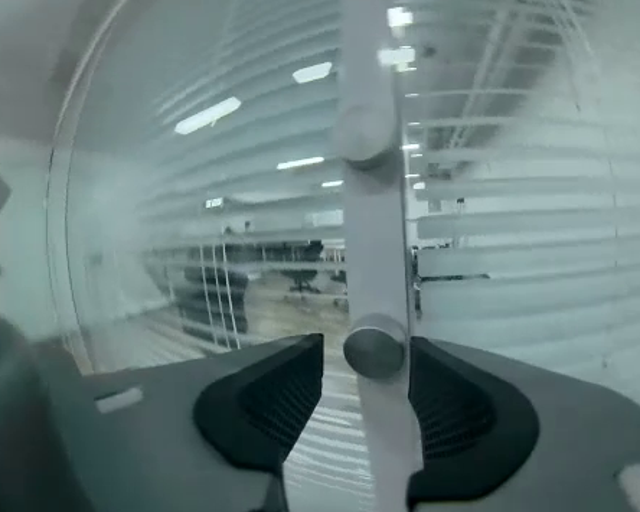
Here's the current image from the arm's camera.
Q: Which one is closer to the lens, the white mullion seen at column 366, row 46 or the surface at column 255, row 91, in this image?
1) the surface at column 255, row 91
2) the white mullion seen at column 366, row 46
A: 2
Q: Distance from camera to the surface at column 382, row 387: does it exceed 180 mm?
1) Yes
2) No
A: 2
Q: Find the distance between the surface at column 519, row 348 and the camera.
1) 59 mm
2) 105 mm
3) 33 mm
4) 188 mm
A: 2
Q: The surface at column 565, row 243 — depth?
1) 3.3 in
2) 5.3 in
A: 1
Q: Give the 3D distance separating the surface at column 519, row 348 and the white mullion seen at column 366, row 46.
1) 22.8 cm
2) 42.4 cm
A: 1
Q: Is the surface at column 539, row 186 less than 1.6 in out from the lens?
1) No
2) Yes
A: 1
